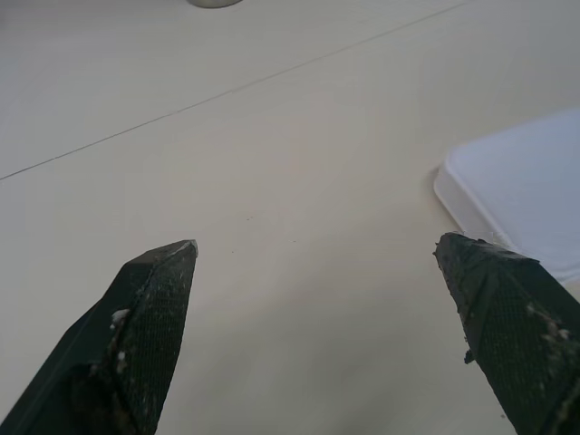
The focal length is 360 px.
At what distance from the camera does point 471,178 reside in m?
0.202

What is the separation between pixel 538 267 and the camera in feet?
0.234

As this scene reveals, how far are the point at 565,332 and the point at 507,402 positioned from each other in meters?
0.022

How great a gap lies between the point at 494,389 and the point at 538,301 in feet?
0.080

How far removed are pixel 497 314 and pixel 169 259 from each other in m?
0.072

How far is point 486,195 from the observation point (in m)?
0.197

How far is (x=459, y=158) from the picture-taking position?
8.14 inches

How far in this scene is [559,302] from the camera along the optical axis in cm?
6.3

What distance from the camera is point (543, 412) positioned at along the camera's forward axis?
6.2 centimetres

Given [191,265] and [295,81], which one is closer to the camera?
[191,265]

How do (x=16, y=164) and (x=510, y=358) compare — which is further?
(x=16, y=164)

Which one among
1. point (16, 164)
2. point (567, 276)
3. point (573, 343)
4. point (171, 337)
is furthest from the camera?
point (16, 164)

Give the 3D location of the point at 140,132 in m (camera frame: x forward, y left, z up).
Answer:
(0.258, 0.109, 0.063)

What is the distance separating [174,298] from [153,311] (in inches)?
0.46

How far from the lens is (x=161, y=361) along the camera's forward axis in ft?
0.240

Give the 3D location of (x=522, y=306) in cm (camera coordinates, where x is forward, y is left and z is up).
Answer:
(6.6, -4.3, -1.6)

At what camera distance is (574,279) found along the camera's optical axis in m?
0.171

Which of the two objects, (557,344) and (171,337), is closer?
(557,344)

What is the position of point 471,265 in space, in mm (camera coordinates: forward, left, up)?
(83, -42, -11)

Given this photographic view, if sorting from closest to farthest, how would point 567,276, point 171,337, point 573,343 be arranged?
point 573,343, point 171,337, point 567,276

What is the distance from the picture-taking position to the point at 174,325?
0.081 meters

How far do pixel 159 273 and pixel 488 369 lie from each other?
7.4cm

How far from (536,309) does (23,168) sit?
0.298 m
